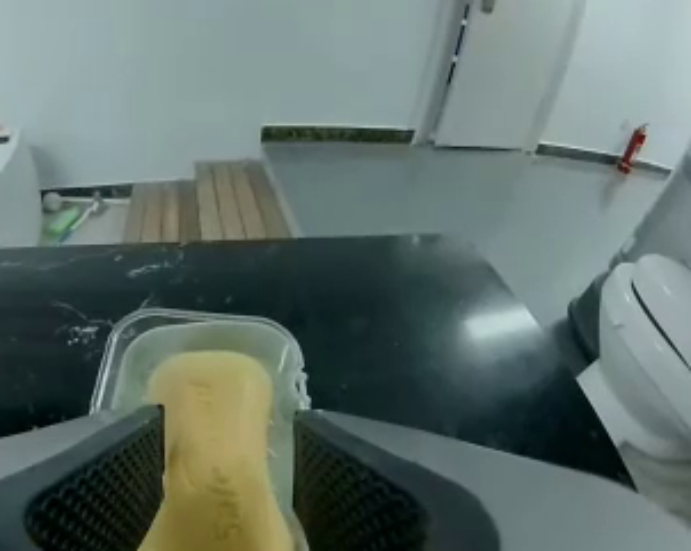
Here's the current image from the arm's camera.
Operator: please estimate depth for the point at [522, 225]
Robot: Approximately 1.81m
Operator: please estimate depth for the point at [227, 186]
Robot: Approximately 1.57m
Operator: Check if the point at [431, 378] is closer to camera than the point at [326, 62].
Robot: Yes
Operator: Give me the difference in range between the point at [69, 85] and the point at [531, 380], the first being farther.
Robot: Approximately 0.85m
